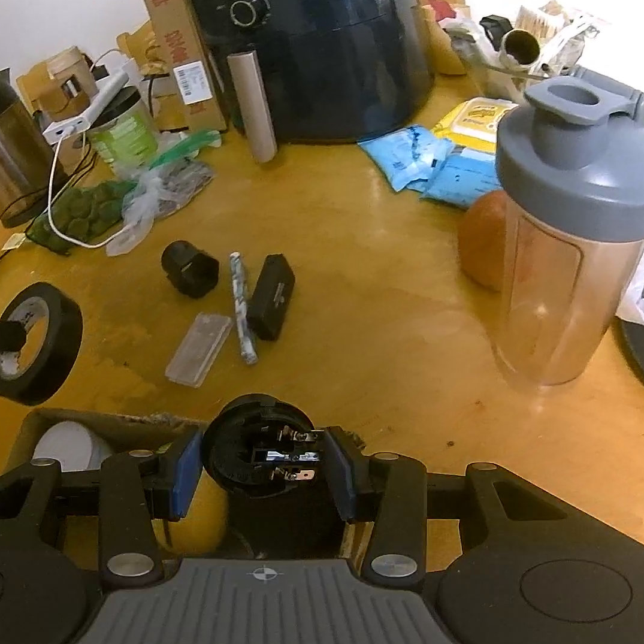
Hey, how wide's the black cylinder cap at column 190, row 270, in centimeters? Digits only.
4.2

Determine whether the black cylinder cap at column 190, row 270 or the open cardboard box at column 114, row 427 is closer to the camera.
open cardboard box

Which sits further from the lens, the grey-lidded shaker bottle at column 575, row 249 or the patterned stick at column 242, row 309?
patterned stick

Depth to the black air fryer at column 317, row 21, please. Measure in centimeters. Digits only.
38.3

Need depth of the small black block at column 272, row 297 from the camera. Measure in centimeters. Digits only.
35.2

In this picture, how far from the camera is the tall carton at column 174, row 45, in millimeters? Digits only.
504

